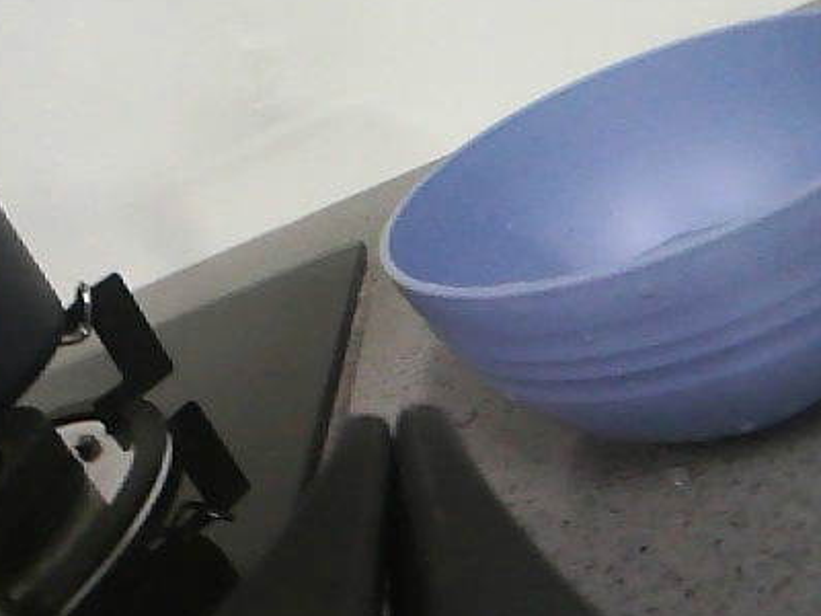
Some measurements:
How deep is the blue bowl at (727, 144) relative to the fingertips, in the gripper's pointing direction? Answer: 20.8 centimetres.
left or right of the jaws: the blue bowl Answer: Right.
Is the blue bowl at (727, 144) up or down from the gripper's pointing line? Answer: Down.
